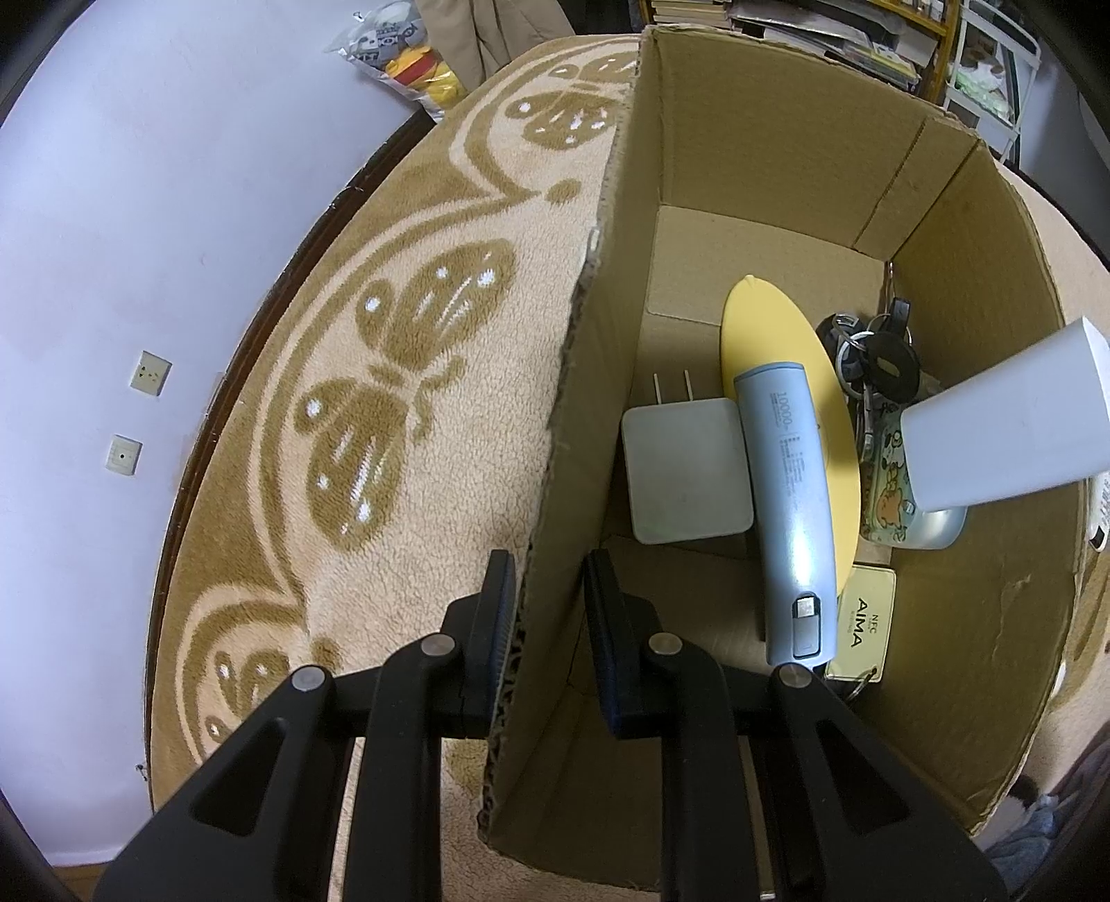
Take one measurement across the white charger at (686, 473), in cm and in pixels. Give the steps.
True size ≈ 5.0 cm
Edges: (678, 402), (695, 539)
Size in the image = √((695 − 678)² + (539 − 402)²) = 138 px
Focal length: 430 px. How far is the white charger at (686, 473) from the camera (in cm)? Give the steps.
Depth = focal length × true size ÷ size in the image = 430 × 5.0 ÷ 138 = 15.6 cm
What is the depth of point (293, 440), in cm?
24.6
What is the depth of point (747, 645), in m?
0.148
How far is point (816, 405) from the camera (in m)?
0.154
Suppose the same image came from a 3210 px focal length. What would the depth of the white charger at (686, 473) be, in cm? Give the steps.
Depth = focal length × true size ÷ size in the image = 3210 × 5.0 ÷ 138 = 116.3 cm
